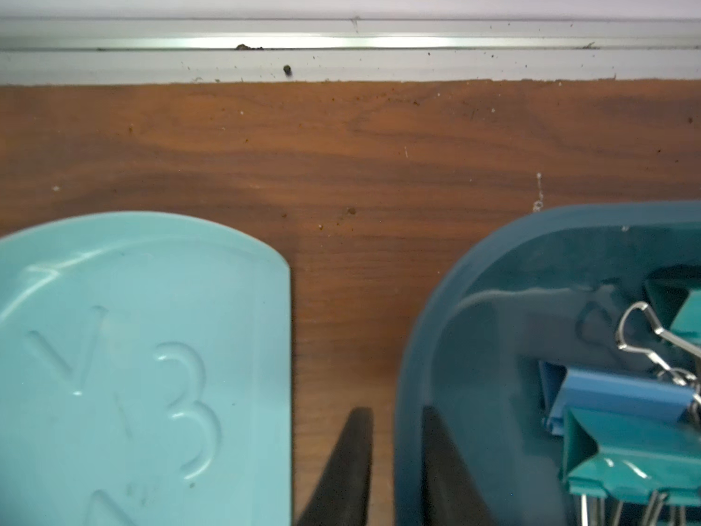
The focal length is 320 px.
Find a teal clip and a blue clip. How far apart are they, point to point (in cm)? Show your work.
Teal clip: at (631, 456), depth ≈ 11.0 cm
Blue clip: at (575, 388), depth ≈ 12.0 cm
Difference across the image ≈ 2.3 cm
Depth difference = 12.0 − 11.0 = 1.0 cm
Distance = √(difference across the image² + depth difference²) = √(2.3² + 1.0²) = 2.5 cm
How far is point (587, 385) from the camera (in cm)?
11.9
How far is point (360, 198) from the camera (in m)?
0.15
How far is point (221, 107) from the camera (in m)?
0.15
